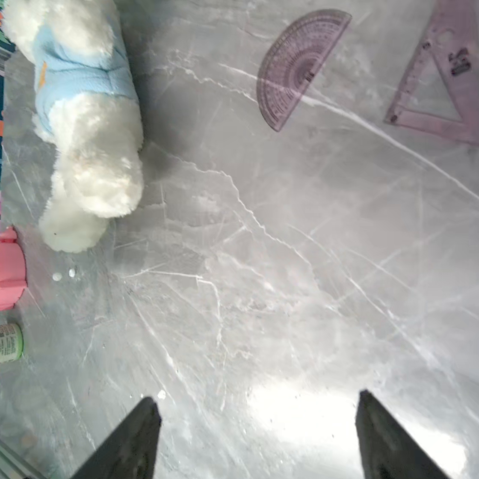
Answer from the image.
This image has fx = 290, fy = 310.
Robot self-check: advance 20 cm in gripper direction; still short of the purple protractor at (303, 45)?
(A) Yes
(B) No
A
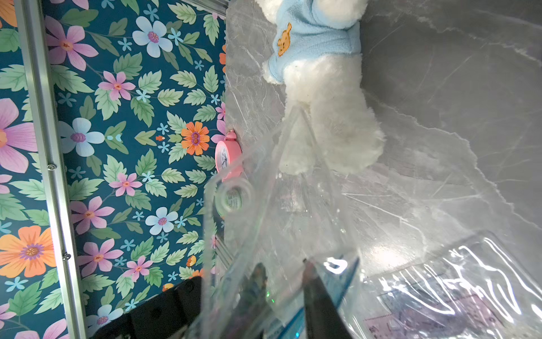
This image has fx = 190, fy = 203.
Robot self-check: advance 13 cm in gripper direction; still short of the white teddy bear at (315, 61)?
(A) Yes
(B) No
A
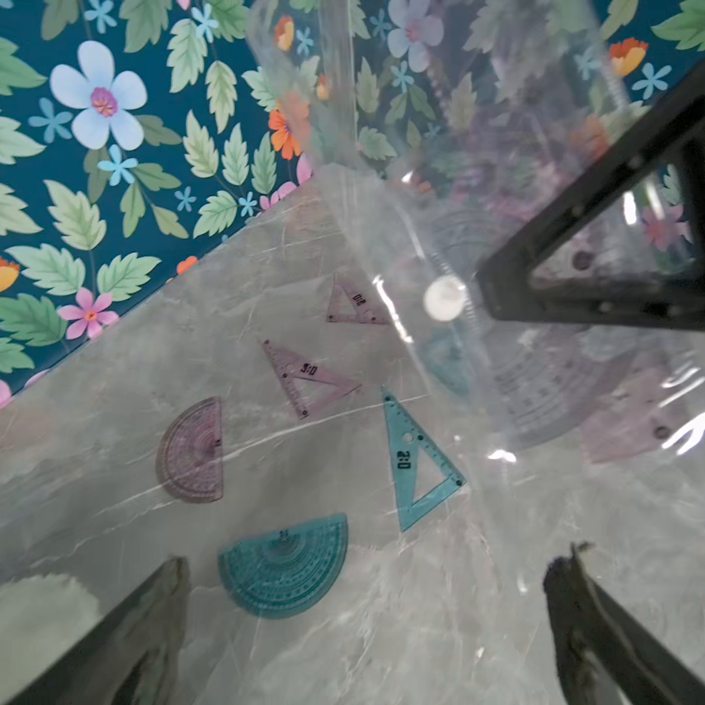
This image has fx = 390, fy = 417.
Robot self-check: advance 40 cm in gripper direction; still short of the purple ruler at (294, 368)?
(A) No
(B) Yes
A
